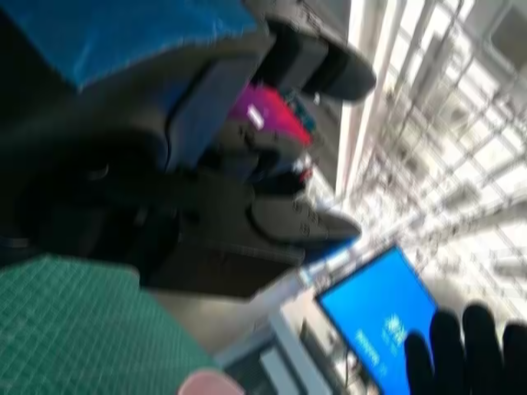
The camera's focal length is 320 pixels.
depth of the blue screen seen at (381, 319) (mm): 1143
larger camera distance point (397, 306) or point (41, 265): point (397, 306)
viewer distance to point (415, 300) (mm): 1147
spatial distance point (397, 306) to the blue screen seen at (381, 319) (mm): 75
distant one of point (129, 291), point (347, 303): point (347, 303)
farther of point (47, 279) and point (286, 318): point (286, 318)
